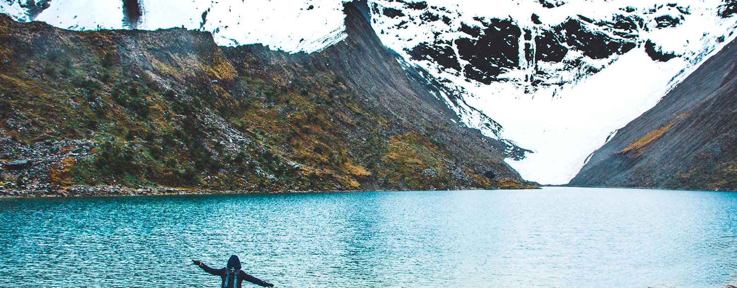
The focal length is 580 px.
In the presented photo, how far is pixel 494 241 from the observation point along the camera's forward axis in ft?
152

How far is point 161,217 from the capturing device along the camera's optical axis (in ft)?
189

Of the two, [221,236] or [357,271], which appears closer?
[357,271]

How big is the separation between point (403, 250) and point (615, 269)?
14.1 meters

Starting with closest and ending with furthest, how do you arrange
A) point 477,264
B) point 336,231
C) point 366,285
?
point 366,285
point 477,264
point 336,231

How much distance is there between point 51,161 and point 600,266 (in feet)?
240

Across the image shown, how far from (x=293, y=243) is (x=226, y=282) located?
2541 centimetres

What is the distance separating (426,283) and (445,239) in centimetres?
1799

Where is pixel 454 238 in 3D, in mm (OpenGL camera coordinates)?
(7160, -7845, -48008)

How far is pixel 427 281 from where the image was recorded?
97.7ft

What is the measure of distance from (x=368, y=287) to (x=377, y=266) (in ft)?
19.5

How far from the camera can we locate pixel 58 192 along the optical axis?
76230 mm

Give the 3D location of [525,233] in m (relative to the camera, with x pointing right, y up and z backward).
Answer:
(14.12, -8.03, -51.84)

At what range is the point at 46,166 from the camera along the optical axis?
7865cm

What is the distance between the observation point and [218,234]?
47.0 meters

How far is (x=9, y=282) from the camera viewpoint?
89.1ft

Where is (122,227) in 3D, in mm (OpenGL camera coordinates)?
(-20796, -7034, -49038)

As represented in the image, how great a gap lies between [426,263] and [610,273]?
1041cm

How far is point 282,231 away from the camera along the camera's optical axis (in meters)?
50.0

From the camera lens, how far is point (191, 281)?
28.9 metres

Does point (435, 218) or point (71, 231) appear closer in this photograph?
point (71, 231)

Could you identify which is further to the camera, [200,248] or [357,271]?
[200,248]

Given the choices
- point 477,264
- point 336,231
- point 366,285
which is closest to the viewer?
point 366,285
